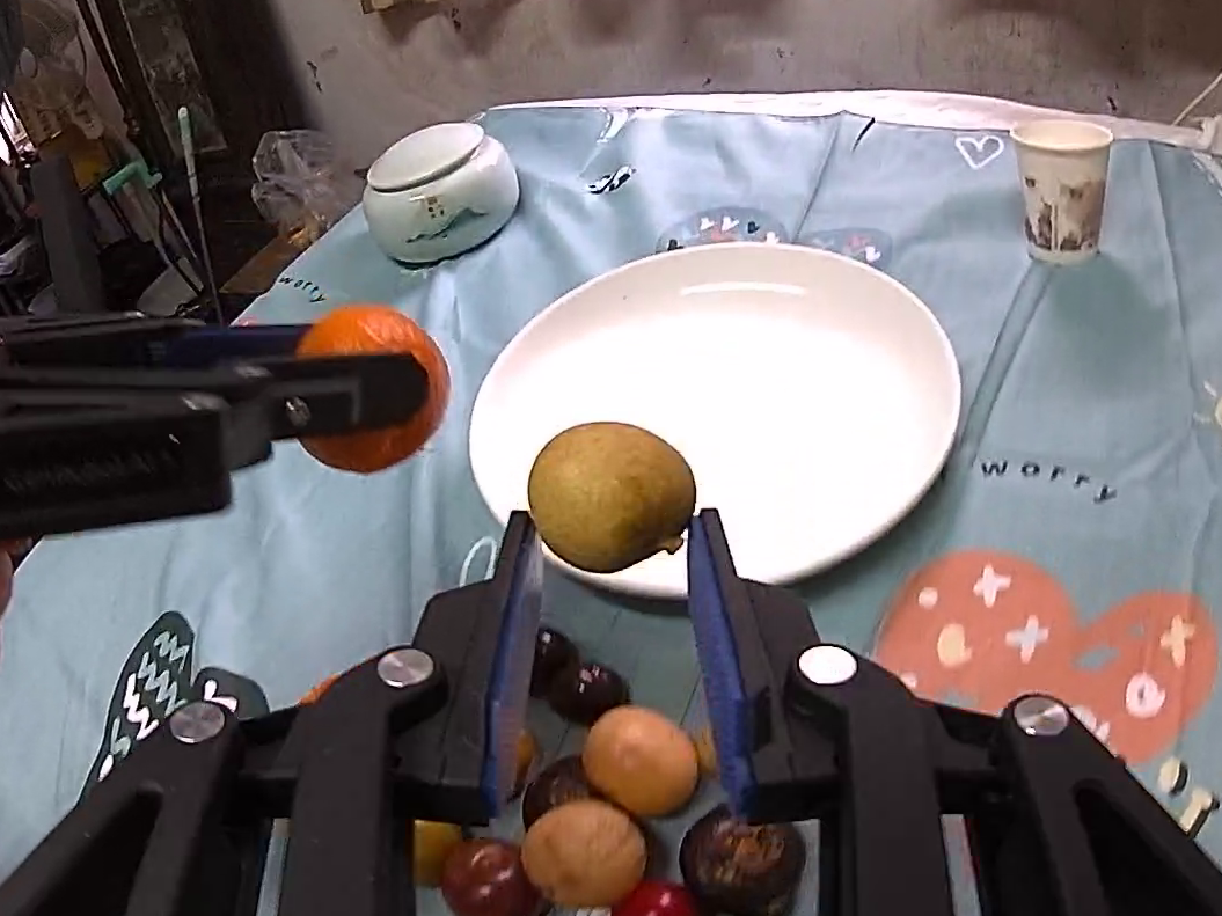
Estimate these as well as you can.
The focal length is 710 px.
1. I'd like to know the width of the small yellow-green fruit. (Unit: centimeters) Reply in plain English.
2.7 cm or so.
